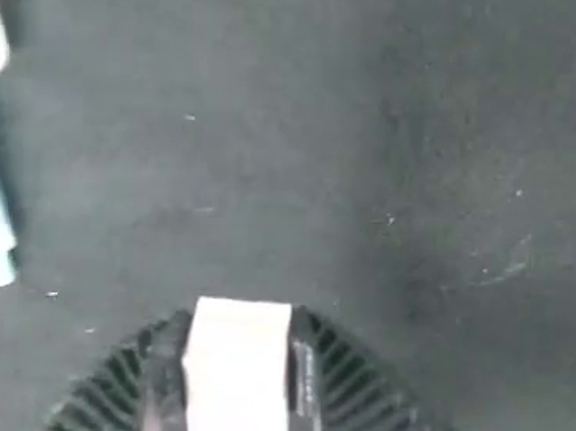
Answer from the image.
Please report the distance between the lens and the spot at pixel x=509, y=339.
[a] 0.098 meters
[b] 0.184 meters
[b] 0.184 meters
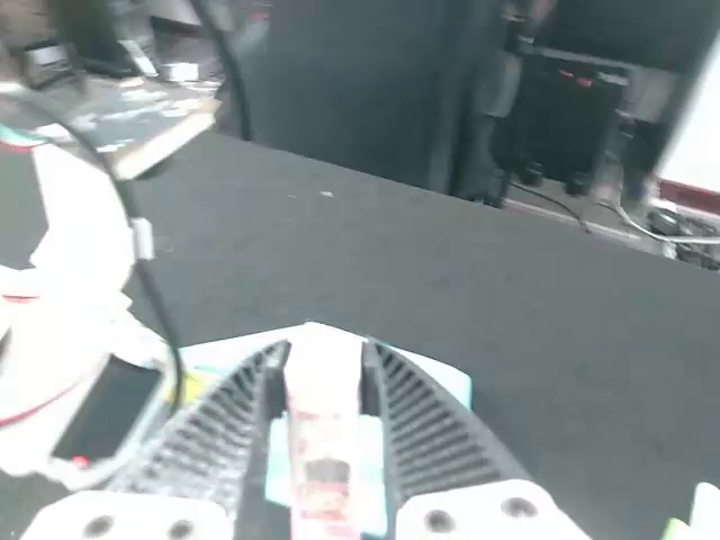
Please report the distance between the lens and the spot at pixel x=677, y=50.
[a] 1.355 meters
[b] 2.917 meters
[a] 1.355 meters
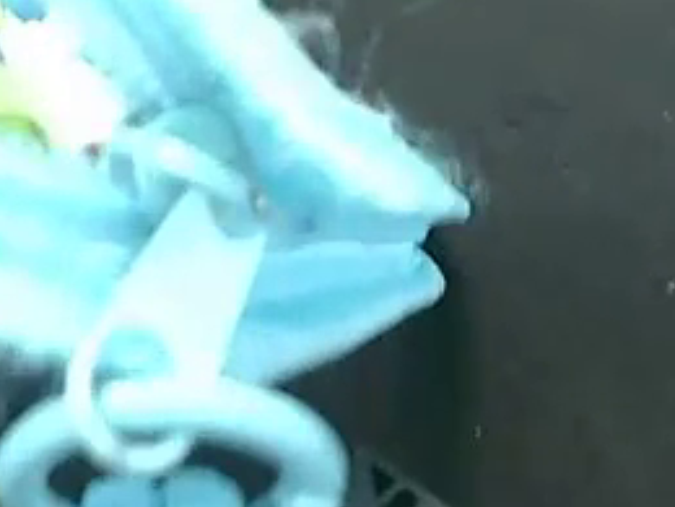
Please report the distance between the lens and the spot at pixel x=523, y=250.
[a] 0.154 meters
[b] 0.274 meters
[b] 0.274 meters
